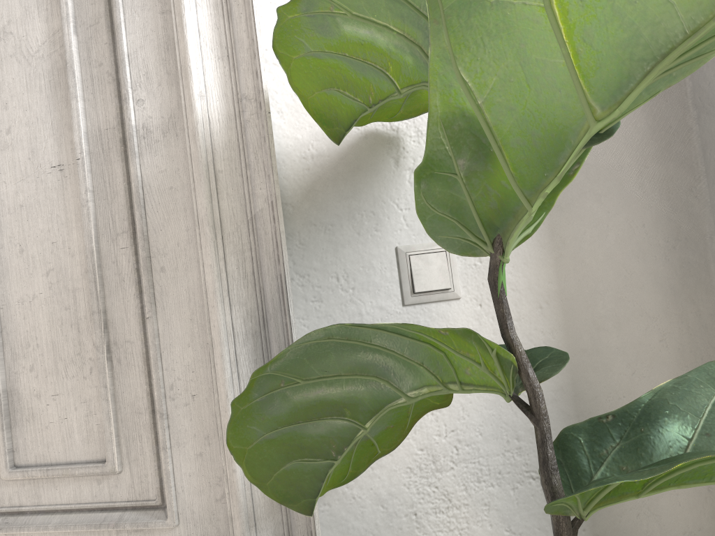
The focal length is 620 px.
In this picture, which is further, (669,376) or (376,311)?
(669,376)

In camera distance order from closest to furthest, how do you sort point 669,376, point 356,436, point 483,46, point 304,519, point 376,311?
point 483,46, point 356,436, point 304,519, point 376,311, point 669,376

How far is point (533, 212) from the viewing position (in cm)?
43

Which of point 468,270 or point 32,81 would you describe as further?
point 32,81

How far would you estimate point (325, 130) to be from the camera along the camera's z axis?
0.77m

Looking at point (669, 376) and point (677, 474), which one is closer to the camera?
point (677, 474)

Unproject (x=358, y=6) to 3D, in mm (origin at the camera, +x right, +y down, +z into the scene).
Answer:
(1, -255, 591)

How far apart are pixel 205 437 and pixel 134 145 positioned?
1.30 ft

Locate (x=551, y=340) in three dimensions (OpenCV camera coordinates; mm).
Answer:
(267, 92, 854)

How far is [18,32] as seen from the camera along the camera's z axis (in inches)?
35.9

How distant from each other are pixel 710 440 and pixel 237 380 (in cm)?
53

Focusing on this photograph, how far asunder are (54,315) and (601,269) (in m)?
0.78

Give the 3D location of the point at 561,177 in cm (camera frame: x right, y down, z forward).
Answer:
(13, -6, 40)

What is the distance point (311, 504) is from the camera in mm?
661

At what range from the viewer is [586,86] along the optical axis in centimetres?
36

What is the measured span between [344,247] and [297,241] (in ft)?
0.21

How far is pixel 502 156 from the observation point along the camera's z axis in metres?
0.42

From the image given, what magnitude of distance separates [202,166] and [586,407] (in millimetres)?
611

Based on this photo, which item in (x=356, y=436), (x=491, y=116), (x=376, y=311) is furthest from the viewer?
(x=376, y=311)

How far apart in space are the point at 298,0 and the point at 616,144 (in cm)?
51

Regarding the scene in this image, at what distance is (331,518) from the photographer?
80cm

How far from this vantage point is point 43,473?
0.87m

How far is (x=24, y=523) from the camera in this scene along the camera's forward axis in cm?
87
